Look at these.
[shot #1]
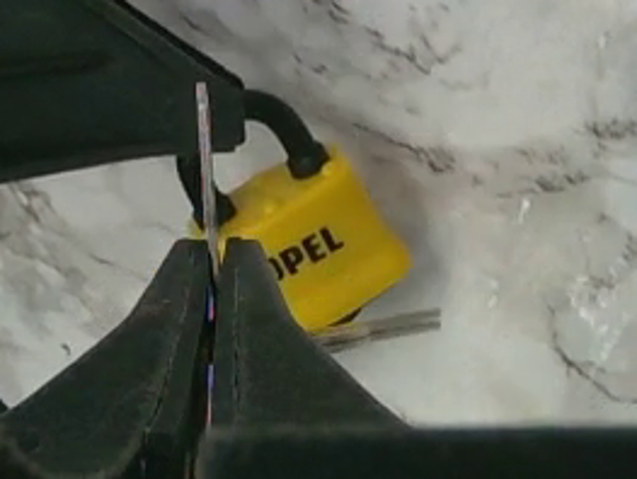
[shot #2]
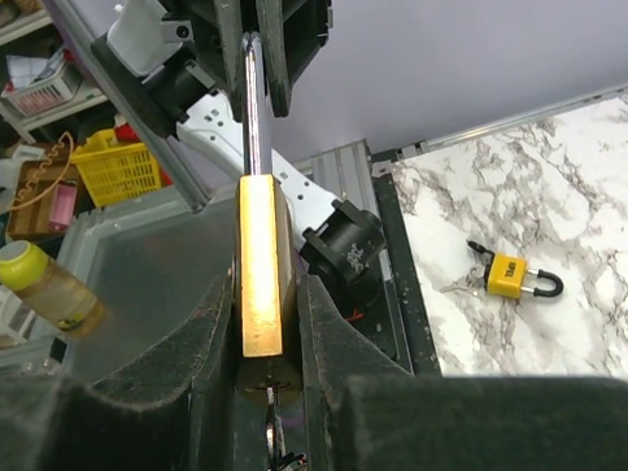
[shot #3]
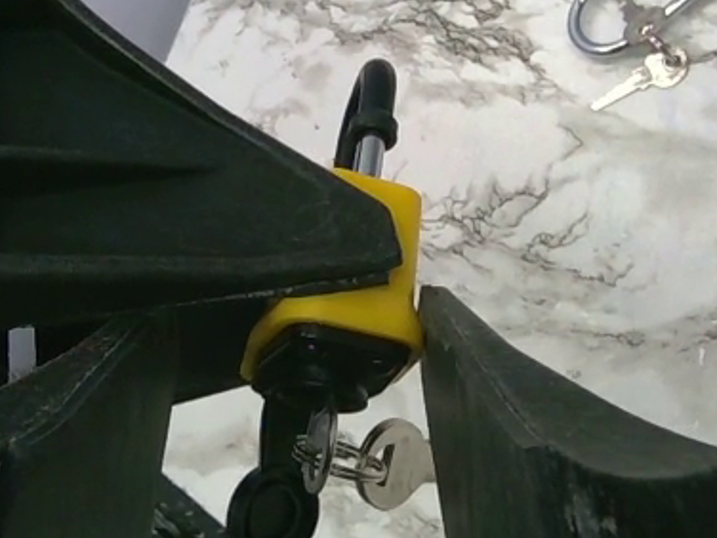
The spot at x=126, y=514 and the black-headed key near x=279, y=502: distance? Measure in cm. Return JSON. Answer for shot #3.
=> {"value_cm": 5.9}
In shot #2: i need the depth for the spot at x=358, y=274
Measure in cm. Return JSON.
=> {"value_cm": 55.4}
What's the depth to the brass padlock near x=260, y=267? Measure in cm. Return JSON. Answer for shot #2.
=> {"value_cm": 11.1}
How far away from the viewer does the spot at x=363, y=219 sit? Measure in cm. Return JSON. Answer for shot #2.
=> {"value_cm": 54.8}
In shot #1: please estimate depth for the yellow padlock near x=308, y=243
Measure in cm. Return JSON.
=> {"value_cm": 23.8}
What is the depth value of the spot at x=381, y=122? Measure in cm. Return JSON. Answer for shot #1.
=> {"value_cm": 26.5}
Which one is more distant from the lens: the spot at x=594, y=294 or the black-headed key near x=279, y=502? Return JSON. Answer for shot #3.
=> {"value": "spot at x=594, y=294"}
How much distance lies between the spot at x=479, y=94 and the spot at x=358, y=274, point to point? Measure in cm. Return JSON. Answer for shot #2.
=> {"value_cm": 39.6}
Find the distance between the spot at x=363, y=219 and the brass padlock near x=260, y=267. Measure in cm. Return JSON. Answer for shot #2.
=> {"value_cm": 44.3}
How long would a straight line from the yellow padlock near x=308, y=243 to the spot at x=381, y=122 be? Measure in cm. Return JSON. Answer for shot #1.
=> {"value_cm": 4.7}
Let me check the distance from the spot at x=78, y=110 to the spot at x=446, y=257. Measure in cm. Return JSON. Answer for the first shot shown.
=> {"value_cm": 10.6}
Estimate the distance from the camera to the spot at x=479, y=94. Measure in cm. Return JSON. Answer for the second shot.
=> {"value_cm": 77.5}
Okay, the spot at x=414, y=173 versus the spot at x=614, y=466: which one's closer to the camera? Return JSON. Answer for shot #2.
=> {"value": "spot at x=614, y=466"}
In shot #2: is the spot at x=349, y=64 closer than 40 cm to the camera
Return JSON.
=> {"value": false}
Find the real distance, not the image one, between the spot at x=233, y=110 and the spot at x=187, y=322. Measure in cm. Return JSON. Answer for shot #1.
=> {"value_cm": 11.9}
